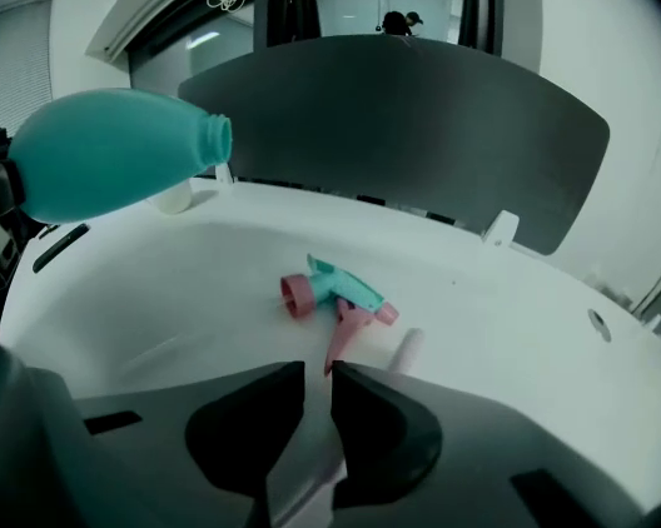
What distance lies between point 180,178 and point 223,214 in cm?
21.7

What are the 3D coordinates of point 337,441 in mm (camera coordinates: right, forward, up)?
(5, 81, -97)

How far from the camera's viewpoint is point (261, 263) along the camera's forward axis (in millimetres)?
188

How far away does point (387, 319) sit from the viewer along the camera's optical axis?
0.456ft

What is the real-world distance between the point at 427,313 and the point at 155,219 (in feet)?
1.411

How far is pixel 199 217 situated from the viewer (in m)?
0.265

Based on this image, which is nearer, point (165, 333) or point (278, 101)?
point (165, 333)

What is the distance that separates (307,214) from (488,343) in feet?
0.870

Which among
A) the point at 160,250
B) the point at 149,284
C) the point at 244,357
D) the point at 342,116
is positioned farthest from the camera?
the point at 342,116

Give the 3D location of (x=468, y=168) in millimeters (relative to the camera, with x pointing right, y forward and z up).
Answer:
(188, 214, 131)

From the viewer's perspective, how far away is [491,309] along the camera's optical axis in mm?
155

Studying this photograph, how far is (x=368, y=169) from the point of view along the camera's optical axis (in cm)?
27.2

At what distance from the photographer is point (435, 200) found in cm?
26.2

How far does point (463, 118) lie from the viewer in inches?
7.04

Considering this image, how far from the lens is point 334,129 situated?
250 millimetres

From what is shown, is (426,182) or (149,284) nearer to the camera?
(149,284)

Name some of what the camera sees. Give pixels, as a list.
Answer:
- bottle (104, 167)

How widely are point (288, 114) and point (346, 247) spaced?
0.238 metres
